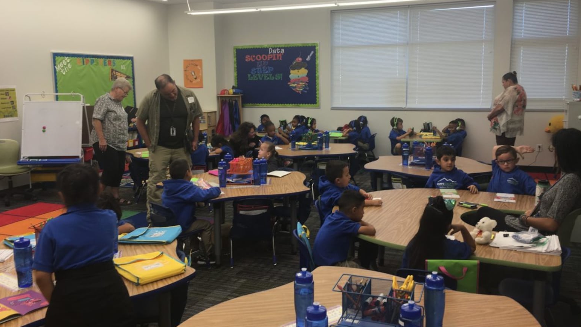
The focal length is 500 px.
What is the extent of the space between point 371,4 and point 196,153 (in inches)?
223

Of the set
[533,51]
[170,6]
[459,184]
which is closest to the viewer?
[459,184]

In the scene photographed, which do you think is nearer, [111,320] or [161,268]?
[111,320]

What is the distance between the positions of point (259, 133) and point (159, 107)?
4495 millimetres

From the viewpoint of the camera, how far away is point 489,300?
212 cm

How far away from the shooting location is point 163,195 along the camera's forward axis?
165 inches

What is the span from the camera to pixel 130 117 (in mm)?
9617

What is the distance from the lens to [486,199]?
13.3 feet

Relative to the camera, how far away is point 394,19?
10057 millimetres

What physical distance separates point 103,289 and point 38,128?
6.48 m

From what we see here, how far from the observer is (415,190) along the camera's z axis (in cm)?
443

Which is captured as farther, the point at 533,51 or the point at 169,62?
the point at 169,62

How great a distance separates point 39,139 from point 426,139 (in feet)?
21.2

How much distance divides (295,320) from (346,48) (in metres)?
9.17

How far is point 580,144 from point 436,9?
7.18 metres

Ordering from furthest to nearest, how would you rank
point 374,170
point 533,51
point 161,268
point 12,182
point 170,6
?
point 170,6, point 533,51, point 12,182, point 374,170, point 161,268

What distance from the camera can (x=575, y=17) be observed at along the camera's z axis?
348 inches

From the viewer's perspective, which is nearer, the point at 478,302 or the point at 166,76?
the point at 478,302

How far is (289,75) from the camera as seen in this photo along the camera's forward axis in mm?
10974

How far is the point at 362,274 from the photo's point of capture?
2410 millimetres

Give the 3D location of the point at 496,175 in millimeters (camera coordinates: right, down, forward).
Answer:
(1819, 108, 4384)

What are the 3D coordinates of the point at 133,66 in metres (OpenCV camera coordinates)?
(-3.20, -1.97, 10.17)

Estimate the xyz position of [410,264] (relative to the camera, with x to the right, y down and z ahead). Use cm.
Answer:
(66, 56, 273)
